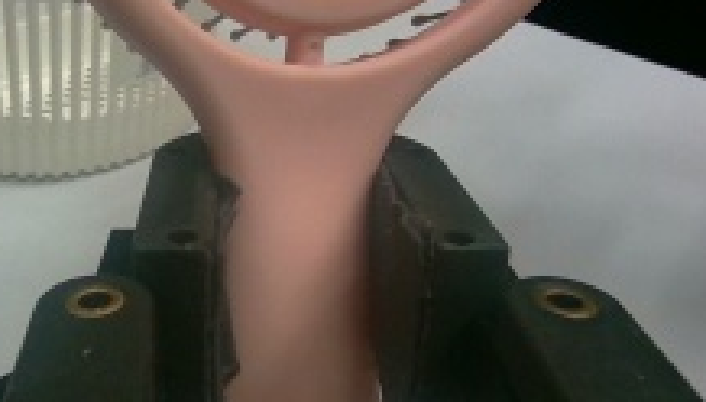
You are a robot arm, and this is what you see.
Of point 98,63 and point 513,134, which is a longer way from the camera? Point 513,134 is deeper.
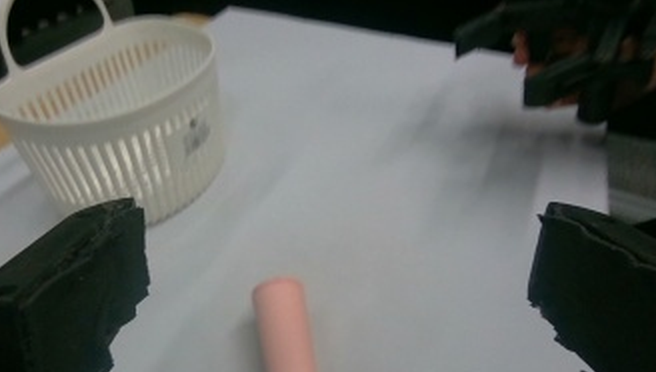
Of point 141,139 and point 471,99, which is a longer way from the camera? Point 471,99 is deeper.
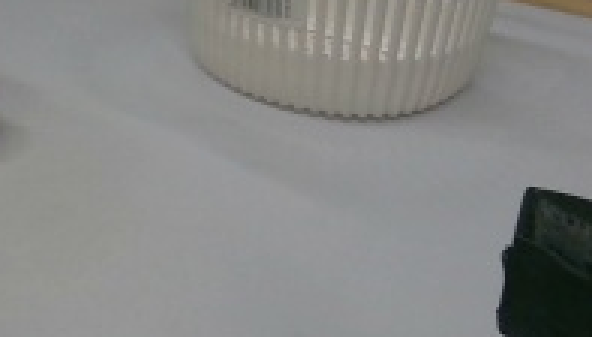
Of point 10,314 and point 46,212, which is a longer way from the camera? Point 46,212 is deeper.
